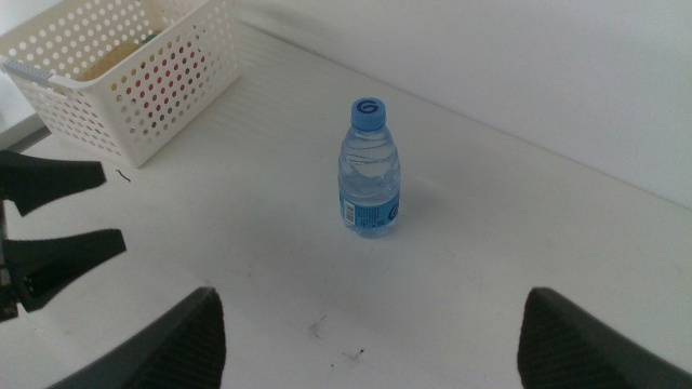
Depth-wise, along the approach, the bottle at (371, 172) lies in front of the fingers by 0.344 m.
